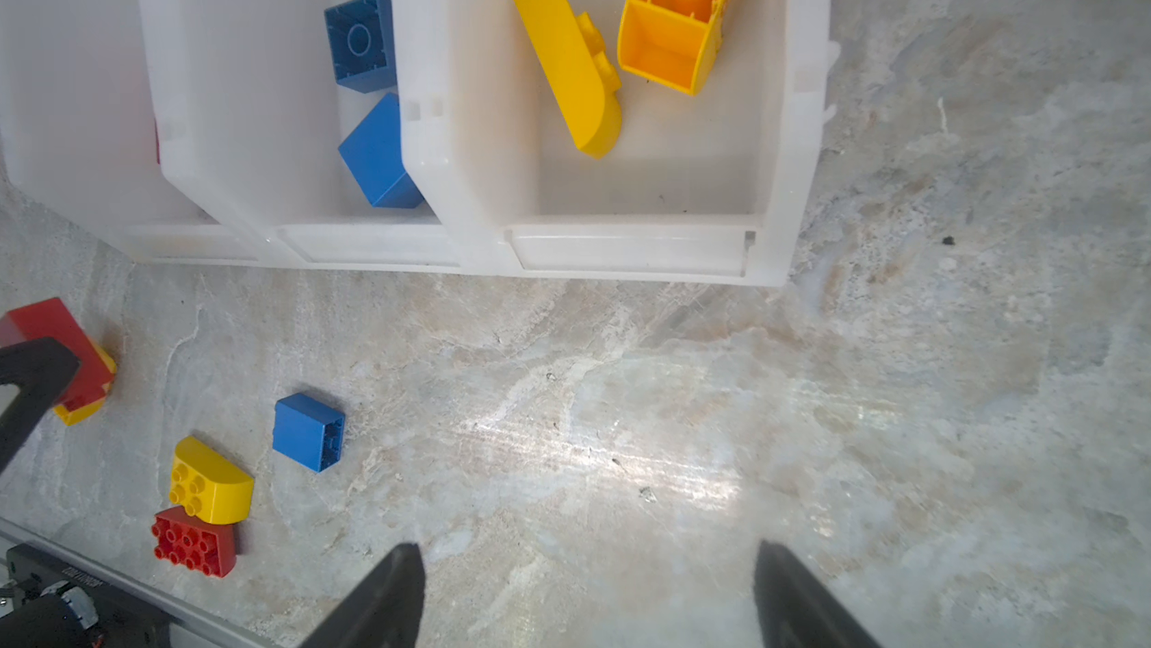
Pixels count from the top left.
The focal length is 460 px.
- If the photo is revealed on screen with a downward wipe, which of the blue lego near (311, 425) or the red lego near (196, 544) shows up first?
A. the red lego
B. the blue lego
- B
- If the blue brick near (370, 148) were moved to exactly where the red lego near (196, 544) is, would it look bigger in the photo?
A. yes
B. no
- B
- If depth is the z coordinate along the optical axis, pointing away from the lens, is the depth of the red lego near (196, 544) higher than that of the blue brick near (370, 148)?
A. yes
B. no
- A
- Relative to the red lego near (196, 544), is the camera's pointing error a rightward one?
A. yes
B. no
- A
- A person stands opposite the camera, facing it. Is 'reach left from the blue brick near (370, 148)' the right advice for getting the red lego near (196, 544)?
A. yes
B. no
- B
